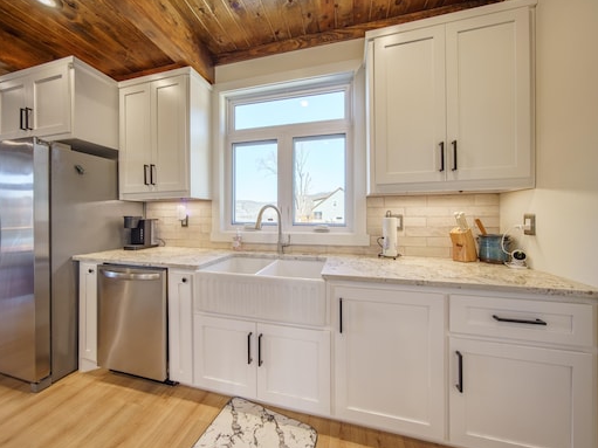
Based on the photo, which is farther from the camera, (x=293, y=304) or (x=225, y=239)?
(x=225, y=239)

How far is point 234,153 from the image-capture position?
2408 millimetres

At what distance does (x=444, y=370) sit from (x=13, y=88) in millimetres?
3816

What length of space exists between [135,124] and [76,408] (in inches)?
85.2

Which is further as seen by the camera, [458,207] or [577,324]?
[458,207]

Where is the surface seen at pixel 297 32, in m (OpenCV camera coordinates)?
(-0.02, -1.61, 2.03)

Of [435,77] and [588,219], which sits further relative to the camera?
[435,77]

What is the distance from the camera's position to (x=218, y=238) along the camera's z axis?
2362 mm

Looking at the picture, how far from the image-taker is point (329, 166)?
2.20 metres

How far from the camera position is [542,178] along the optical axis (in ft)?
4.63

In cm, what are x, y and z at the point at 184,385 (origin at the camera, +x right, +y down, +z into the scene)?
(-82, 114, 179)

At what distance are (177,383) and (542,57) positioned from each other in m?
3.04

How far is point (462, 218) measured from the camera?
1721 millimetres

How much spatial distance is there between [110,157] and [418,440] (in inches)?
128

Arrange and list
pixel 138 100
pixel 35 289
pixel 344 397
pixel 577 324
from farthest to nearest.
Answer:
pixel 138 100 → pixel 35 289 → pixel 344 397 → pixel 577 324

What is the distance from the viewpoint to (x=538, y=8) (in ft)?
4.56

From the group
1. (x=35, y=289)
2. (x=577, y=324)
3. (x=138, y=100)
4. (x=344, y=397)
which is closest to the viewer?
(x=577, y=324)

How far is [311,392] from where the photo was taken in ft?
4.84

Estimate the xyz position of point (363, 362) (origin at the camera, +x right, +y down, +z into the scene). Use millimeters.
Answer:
(345, 745, 1394)

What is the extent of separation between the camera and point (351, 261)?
1.75 m

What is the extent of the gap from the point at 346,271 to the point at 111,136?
2.39 meters

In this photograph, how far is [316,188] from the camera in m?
2.23

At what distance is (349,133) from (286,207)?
0.84m
